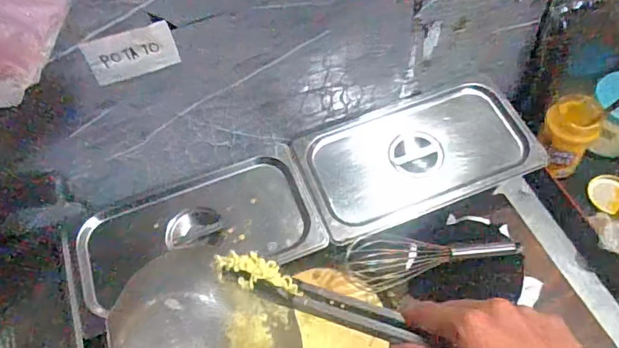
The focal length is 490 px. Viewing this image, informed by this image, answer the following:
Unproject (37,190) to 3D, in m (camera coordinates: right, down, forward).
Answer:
(-0.343, 0.020, 0.617)

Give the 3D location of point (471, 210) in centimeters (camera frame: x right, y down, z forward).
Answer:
(25.1, 5.6, 75.9)

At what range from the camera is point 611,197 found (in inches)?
30.89

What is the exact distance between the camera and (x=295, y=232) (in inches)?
25.86

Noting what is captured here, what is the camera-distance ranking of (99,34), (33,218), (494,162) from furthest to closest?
(494,162)
(33,218)
(99,34)

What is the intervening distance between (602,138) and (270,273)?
64.8cm

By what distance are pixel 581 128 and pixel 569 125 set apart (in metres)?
0.017

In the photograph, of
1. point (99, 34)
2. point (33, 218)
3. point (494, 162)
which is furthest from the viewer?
point (494, 162)

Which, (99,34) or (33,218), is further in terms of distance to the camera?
(33,218)

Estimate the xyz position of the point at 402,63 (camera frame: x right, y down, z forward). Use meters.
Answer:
(0.127, -0.151, 0.668)

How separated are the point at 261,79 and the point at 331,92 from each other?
114mm

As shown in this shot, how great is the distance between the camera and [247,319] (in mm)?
585

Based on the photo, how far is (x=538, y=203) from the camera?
31.94 inches

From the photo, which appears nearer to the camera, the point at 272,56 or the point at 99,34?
the point at 99,34

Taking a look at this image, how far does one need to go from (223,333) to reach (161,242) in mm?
161

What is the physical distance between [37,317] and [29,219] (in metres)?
0.123

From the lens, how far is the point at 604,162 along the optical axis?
80.0cm

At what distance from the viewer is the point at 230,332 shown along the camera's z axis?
0.578 m

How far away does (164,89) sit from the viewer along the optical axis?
566 mm

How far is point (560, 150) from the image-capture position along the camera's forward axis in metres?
0.773

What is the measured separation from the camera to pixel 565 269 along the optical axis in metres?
0.758

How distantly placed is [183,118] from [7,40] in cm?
29.5

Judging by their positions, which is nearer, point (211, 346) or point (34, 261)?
point (211, 346)
